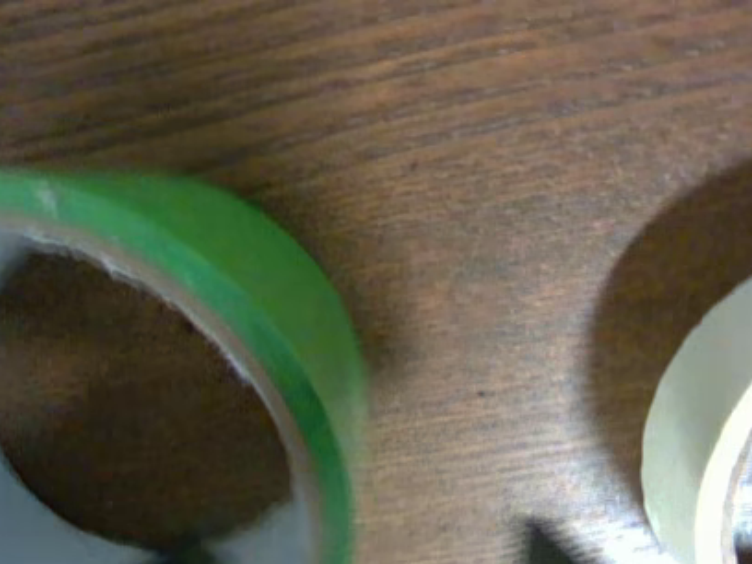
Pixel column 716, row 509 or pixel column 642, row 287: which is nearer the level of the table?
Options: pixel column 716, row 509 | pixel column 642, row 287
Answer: pixel column 642, row 287
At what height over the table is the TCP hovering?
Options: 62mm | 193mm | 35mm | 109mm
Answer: 35mm
